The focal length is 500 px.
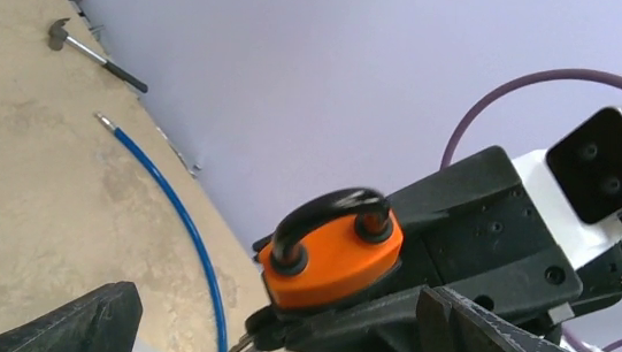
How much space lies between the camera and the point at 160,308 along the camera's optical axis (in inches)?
24.12

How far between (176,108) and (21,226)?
381mm

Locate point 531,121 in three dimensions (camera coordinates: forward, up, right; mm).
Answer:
(707, 76, 310)

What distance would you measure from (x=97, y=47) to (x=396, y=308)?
73.9 centimetres

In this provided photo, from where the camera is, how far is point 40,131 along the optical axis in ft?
1.960

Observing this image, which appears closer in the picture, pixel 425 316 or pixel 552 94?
pixel 425 316

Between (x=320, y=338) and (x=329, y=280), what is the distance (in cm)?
3.5

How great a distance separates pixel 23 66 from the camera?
2.059 feet

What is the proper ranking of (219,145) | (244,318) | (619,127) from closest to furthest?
(619,127) < (244,318) < (219,145)

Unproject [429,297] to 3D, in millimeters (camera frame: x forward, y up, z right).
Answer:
(135, -33, 33)

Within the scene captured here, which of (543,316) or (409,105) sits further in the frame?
(409,105)

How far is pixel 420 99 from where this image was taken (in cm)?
73.9

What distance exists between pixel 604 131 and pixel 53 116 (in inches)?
24.09

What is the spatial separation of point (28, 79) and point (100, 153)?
123 mm

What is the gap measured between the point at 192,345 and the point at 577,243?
1.710ft

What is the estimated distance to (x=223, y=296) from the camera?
72.8cm

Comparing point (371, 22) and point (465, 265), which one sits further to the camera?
point (371, 22)

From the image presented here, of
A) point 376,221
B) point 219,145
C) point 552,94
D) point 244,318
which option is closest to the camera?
point 376,221

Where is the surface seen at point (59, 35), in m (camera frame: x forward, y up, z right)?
(0.695, 0.195, -0.351)

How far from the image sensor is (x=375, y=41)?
0.734m

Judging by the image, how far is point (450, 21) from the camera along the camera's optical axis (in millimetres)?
701

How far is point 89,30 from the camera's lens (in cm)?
77.8

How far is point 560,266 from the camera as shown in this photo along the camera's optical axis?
0.664 ft
